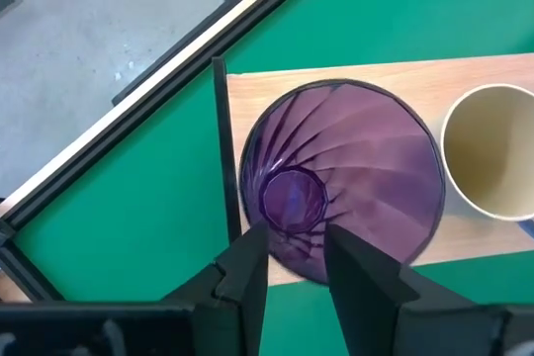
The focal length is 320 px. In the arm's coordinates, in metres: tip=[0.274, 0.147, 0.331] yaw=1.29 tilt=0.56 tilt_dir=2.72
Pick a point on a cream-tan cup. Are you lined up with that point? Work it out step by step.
Cream-tan cup: pixel (501, 137)
Where the gripper would land: (256, 244)
Gap right in the picture ≈ 0.149 m
Gap up in the picture ≈ 0.066 m
Picture right, in the arm's axes = (cos(yaw), sin(yaw)) = (cos(1.29), sin(1.29)) = (0.277, 0.961)
Picture up, in the arm's axes = (-sin(yaw), cos(yaw)) = (-0.961, 0.277)
Move = gap right × picture right + gap up × picture up = 0.149 × (0.277, 0.961) + 0.066 × (-0.961, 0.277) = (-0.022, 0.161) m
New position = tip + move = (0.274, 0.147) + (-0.022, 0.161) = (0.252, 0.308) m
Distance to move = √((-0.022)² + 0.161²) = 0.162 m
Lined up (within 0.02 m)? 0.162 ≥ 0.02, so no
